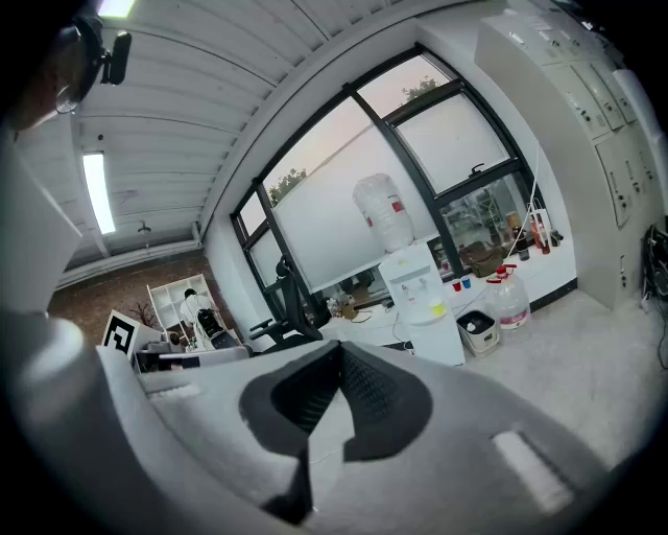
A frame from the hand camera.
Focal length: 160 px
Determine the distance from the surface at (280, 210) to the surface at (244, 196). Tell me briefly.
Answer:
Straight line: 3.0 feet.
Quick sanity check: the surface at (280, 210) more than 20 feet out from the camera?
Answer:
No
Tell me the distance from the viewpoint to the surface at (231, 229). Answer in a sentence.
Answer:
It's about 8.2 feet away.
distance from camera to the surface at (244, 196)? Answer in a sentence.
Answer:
The depth is 7.6 feet.
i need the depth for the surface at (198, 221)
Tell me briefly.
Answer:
About 8.2 feet.
